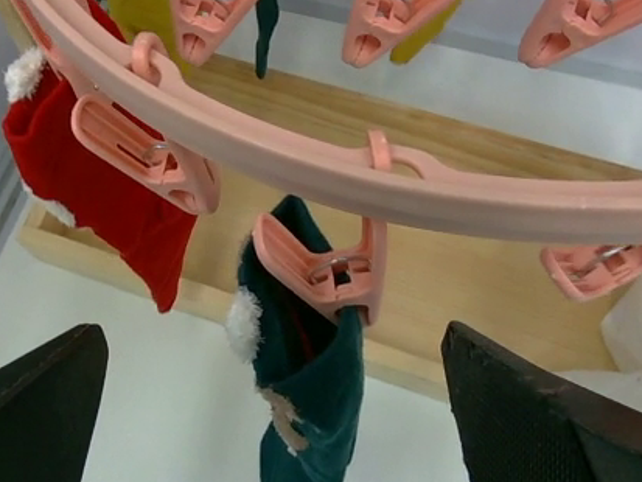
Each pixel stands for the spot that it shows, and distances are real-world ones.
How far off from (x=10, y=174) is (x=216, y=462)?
370 mm

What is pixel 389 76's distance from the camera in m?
0.642

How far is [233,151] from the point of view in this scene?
0.122m

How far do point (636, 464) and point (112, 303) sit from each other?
1.672ft

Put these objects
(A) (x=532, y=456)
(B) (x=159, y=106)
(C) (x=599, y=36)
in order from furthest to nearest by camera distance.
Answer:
1. (C) (x=599, y=36)
2. (B) (x=159, y=106)
3. (A) (x=532, y=456)

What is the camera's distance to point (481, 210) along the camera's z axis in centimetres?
11.8

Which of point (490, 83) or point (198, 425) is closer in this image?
point (198, 425)

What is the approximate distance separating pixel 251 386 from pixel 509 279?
24.6 cm

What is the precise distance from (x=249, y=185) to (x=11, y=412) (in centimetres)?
49.0

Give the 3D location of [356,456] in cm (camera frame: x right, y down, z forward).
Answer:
(2.8, 17.4, 49.0)

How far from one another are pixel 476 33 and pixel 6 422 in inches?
26.18

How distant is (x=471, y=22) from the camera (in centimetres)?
66.1

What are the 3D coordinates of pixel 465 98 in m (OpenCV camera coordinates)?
(0.145, -0.144, 0.636)

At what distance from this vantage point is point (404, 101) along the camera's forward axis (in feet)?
2.072

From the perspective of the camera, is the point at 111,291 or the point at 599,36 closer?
the point at 599,36

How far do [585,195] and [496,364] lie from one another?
3.5cm

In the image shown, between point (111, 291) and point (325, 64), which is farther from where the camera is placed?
point (325, 64)

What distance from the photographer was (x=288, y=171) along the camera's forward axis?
0.400 ft

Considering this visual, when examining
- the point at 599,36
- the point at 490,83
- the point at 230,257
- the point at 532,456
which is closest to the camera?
the point at 532,456

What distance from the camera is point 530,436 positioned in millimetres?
101

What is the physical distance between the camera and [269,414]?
499mm

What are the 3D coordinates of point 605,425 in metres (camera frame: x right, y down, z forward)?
(0.040, 0.026, 0.087)

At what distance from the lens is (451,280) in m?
0.550
